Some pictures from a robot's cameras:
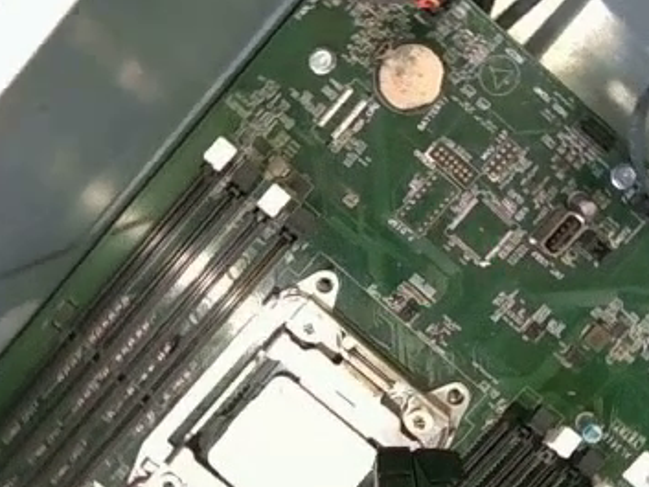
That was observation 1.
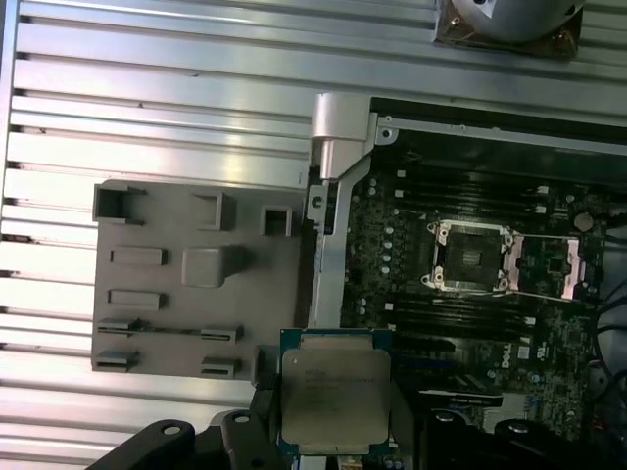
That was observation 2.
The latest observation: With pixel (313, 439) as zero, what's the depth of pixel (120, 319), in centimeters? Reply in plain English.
26.1 cm behind.
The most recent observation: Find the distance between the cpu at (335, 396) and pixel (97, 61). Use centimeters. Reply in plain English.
About 44.6 cm.
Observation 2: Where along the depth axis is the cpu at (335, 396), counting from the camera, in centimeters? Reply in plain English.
Approximately 15.2 cm.
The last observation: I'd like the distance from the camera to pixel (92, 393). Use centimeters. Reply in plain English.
42.5 cm.
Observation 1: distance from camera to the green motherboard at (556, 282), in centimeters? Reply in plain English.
I'd say 23.1 cm.
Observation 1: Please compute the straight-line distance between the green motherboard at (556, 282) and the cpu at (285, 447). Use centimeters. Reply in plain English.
Straight line: 10.1 cm.
